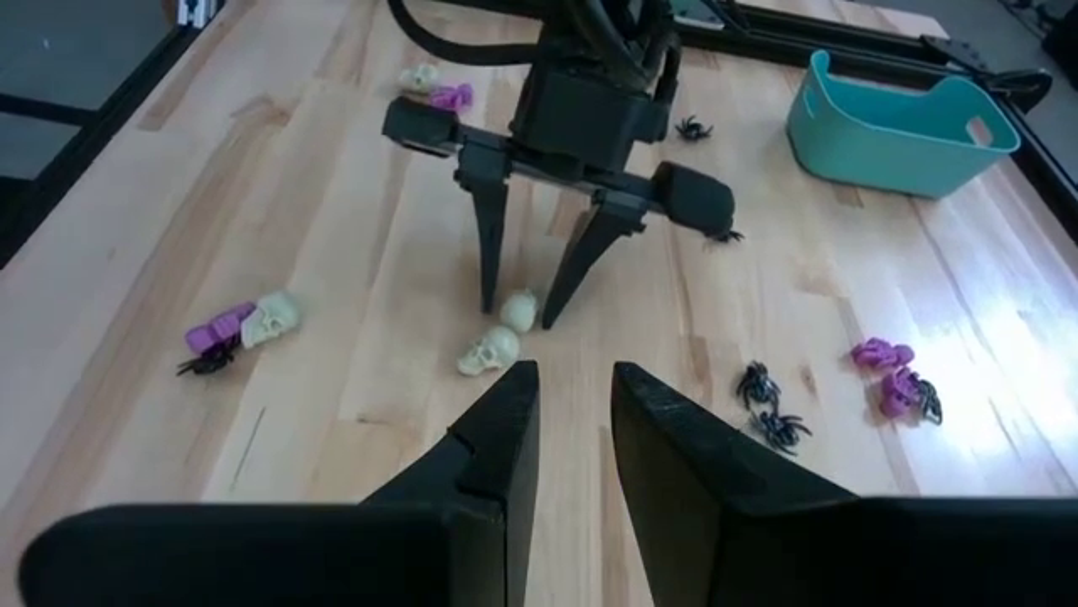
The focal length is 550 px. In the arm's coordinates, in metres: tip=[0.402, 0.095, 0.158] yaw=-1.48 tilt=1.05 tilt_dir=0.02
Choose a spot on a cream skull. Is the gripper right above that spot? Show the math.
Cream skull: at (492, 353)
Going straight down, the gripper lands at: (515, 582)
Error right in the image ≈ -0.016 m
Error up in the image ≈ 0.104 m
Image right, in the arm's axes = (cos(yaw), sin(yaw)) = (cos(-1.48), sin(-1.48)) = (0.091, -0.996)
Image up, in the arm's axes = (-sin(yaw), cos(yaw)) = (0.996, 0.091)
Move = error right * image right + error up * image up = -0.016 * (0.091, -0.996) + 0.104 * (0.996, 0.091) = (0.102, 0.025) m
Goal = tip + move = (0.402, 0.095) + (0.102, 0.025) = (0.504, 0.120) m
Length of the move = sqrt(0.102^2 + 0.025^2) = 0.105 m
Lined up (within 0.02 m)? 0.105 >= 0.02, so no
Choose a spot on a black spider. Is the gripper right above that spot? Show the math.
Black spider: at (691, 128)
Going straight down, the gripper lands at: (515, 582)
Error right in the image ≈ 0.135 m
Error up in the image ≈ 0.337 m
Image right, in the arm's axes = (cos(yaw), sin(yaw)) = (cos(-1.48), sin(-1.48)) = (0.091, -0.996)
Image up, in the arm's axes = (-sin(yaw), cos(yaw)) = (0.996, 0.091)
Move = error right * image right + error up * image up = 0.135 * (0.091, -0.996) + 0.337 * (0.996, 0.091) = (0.348, -0.104) m
Goal = tip + move = (0.402, 0.095) + (0.348, -0.104) = (0.750, -0.009) m
Length of the move = sqrt(0.348^2 + (-0.104)^2) = 0.363 m
Lined up (within 0.02 m)? 0.363 >= 0.02, so no
